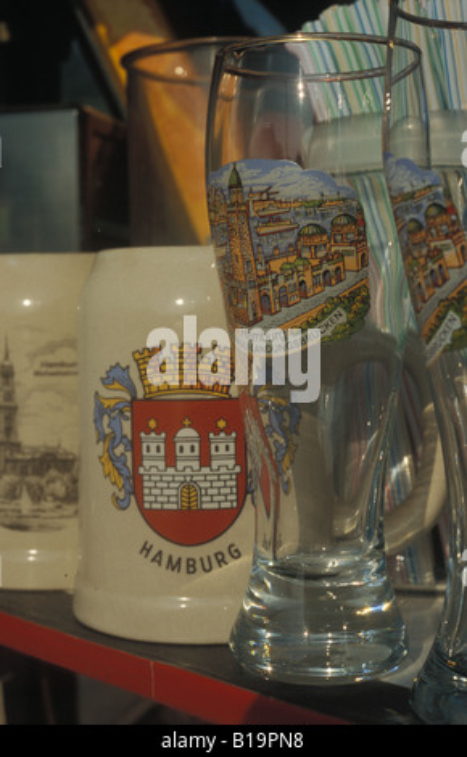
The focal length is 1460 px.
Prompt: depth from camera for the glass base at pixel [319, 625]
Roughly is fine. Write numbers in words.
Response: five hundred seven millimetres

Prompt: What is the depth value of the ceramic beer stein at pixel [158, 453]? Roughly is fine. Write numbers in words.
Response: five hundred sixty-two millimetres

Prompt: How long is the glass rim at pixel [319, 37] in reality? Roughly is fine. Write numbers in words.
Response: seventy-two millimetres

Prompt: Quick check: how far is the ceramic beer stein at pixel [158, 453] from the glass base at pixel [319, 625]? Roughly is fine. Write numbers in words.
Response: ninety-nine millimetres

